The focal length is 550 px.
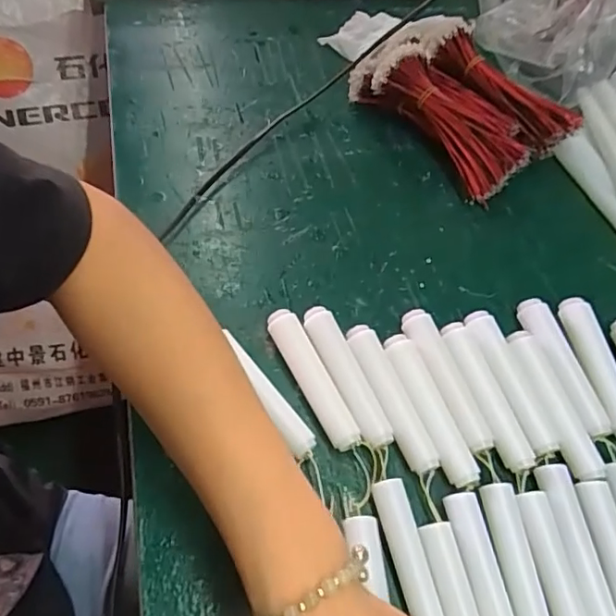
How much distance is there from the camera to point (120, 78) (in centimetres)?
48.5

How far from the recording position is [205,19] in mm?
557

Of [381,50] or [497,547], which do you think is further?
[381,50]

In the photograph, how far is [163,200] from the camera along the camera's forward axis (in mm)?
411

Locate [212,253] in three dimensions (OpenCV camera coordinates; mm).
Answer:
(-69, -39, 388)

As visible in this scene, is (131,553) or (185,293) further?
(131,553)

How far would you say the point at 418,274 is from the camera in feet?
1.299

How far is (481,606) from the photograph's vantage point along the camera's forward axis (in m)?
0.286

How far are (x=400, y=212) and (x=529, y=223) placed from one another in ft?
0.319

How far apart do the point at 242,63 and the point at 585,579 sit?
1.558 ft

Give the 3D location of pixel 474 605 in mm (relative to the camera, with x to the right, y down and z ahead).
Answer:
(78, 140, 285)

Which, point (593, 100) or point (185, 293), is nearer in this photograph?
point (185, 293)

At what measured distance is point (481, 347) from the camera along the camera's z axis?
35.1cm

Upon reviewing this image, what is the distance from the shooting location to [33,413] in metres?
1.021

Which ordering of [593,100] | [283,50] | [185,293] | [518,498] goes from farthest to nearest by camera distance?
[283,50] > [593,100] > [518,498] > [185,293]

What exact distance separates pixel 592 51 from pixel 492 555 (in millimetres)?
389

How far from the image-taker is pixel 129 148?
44.6 centimetres

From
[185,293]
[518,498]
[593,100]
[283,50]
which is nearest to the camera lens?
[185,293]

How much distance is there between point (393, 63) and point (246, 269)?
0.684ft

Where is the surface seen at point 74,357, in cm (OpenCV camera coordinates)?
(-43.1, 9.0, 98.5)

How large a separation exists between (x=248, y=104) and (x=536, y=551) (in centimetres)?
39.4

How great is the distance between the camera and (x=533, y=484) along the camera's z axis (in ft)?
1.041

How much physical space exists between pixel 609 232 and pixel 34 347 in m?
0.906
